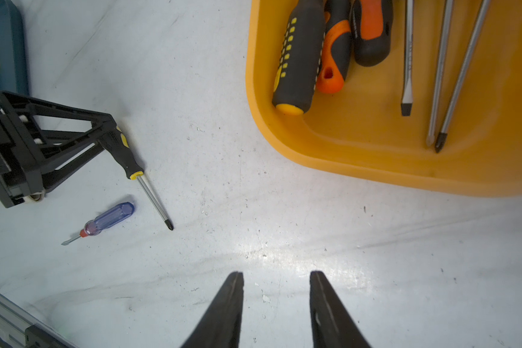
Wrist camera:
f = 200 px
Is the screwdriver at column 297, row 75 at a distance of less than 4 cm from the tips of the gripper fingers? -> no
